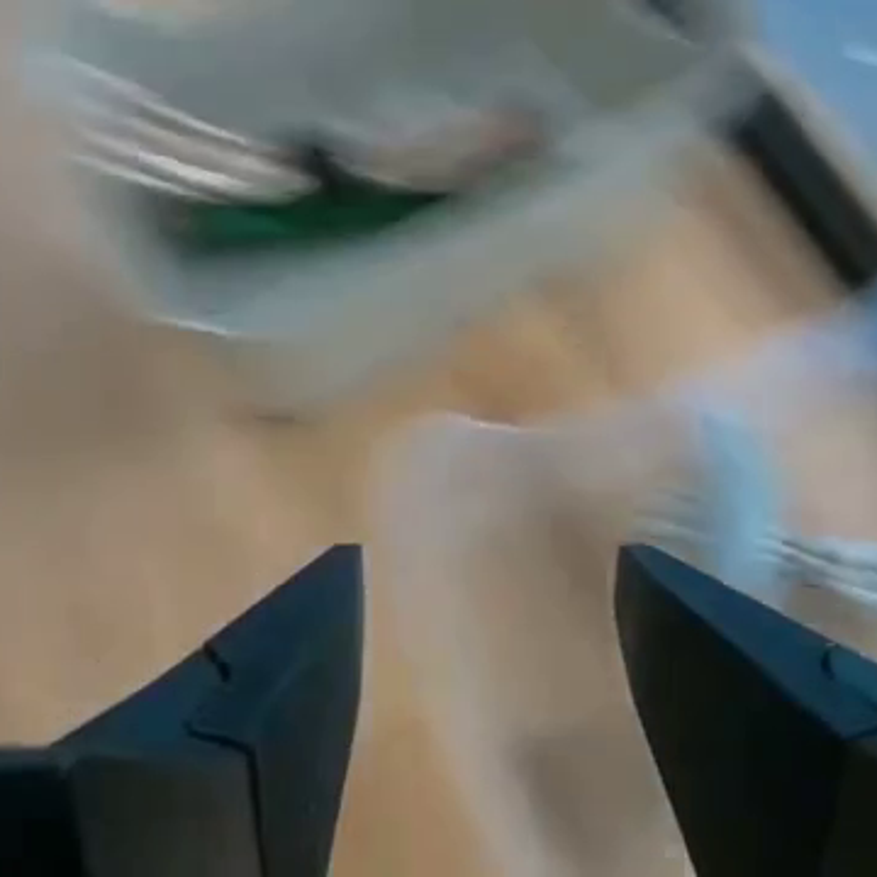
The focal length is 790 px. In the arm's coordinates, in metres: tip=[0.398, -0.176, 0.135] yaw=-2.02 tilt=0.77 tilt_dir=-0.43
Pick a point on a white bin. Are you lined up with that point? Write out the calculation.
White bin: pixel (366, 171)
Spot straight below the gripper: (467, 689)
Error right in the image ≈ -0.034 m
Error up in the image ≈ 0.172 m
Image right, in the arm's axes = (cos(yaw), sin(yaw)) = (cos(-2.02), sin(-2.02)) = (-0.434, -0.901)
Image up, in the arm's axes = (-sin(yaw), cos(yaw)) = (0.901, -0.434)
Move = error right × image right + error up × image up = -0.034 × (-0.434, -0.901) + 0.172 × (0.901, -0.434) = (0.170, -0.044) m
New position = tip + move = (0.398, -0.176) + (0.170, -0.044) = (0.568, -0.220) m
Distance to move = √(0.170² + (-0.044)²) = 0.176 m
Lined up (within 0.02 m)? 0.176 ≥ 0.02, so no
